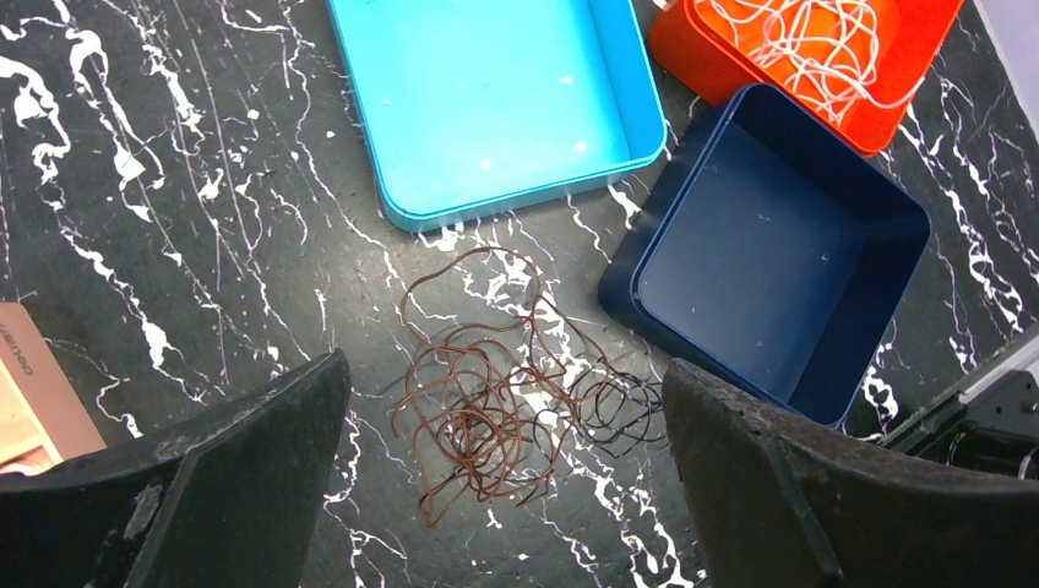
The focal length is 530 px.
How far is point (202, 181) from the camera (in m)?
0.330
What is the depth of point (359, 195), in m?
0.351
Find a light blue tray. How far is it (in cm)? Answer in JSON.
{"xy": [506, 91], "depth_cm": 37.3}
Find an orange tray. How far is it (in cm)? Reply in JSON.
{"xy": [694, 52], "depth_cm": 37.2}
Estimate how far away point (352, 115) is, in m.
0.351
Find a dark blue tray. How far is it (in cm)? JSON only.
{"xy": [755, 278], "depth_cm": 41.3}
